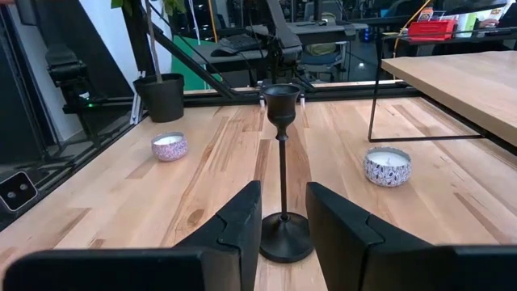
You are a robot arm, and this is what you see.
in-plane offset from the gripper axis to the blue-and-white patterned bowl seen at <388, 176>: Right: 155 mm; down: 104 mm.
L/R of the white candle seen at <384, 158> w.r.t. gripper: Right.
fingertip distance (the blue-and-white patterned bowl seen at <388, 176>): 285 mm.
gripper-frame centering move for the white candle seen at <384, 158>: Right: 161 mm; down: 91 mm.
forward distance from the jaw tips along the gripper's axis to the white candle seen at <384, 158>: 248 mm.
